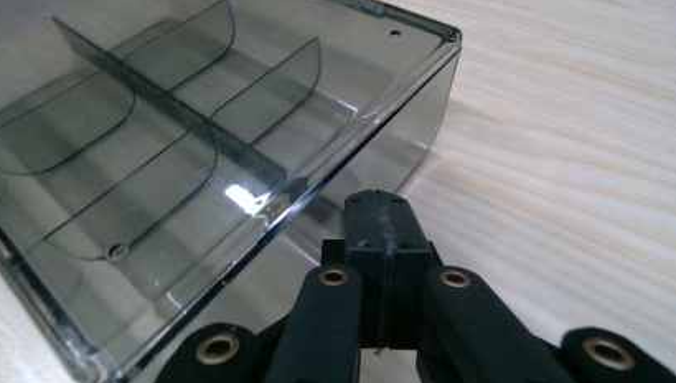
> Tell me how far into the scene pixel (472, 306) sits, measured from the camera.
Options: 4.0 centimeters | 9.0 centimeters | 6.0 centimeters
6.0 centimeters
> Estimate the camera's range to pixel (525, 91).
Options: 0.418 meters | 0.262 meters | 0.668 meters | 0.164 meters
0.164 meters
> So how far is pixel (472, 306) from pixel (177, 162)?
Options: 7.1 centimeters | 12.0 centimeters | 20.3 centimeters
12.0 centimeters
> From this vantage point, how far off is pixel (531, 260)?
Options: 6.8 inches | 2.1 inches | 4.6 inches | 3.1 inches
4.6 inches
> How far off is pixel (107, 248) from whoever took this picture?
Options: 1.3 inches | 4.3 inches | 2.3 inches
4.3 inches
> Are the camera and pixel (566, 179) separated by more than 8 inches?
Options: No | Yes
No
